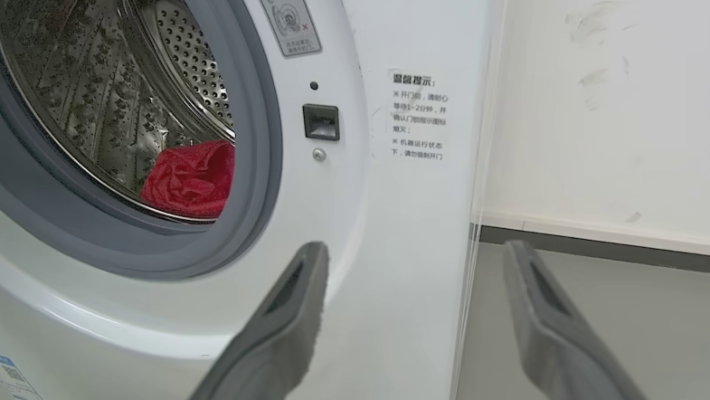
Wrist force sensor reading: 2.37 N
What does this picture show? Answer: It shows a gripper in front of an open white washing machine with a red cloth in its drum.
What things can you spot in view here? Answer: Washing machine, red cloth, wall, floor, gripper fingers
Looking at this photo, what's the depth of the white washing machine at (411, 17)? Answer: about 219 millimeters
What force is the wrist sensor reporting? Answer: The wrist force sensor reads 2.37 N.
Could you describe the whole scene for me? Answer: A white front-loading washing machine stands open, with a crumpled red cloth inside its metal drum. Beside it are a scuffed white wall and a grey floor. Two grey gripper fingers reach in from the bottom of the view.
